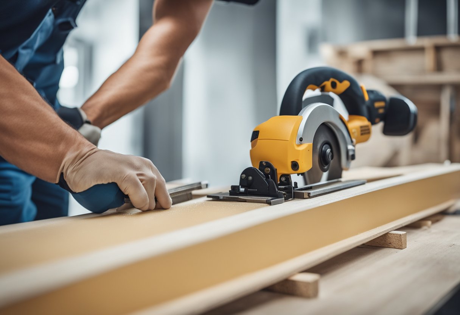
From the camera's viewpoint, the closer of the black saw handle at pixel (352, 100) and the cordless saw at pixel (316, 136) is the cordless saw.
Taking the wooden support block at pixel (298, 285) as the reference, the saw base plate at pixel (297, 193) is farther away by 181 mm.
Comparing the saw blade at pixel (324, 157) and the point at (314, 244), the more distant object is the saw blade at pixel (324, 157).
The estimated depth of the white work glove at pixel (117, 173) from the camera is 924 mm.
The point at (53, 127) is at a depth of 940 mm.
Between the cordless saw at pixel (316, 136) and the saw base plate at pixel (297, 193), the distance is 108 mm.
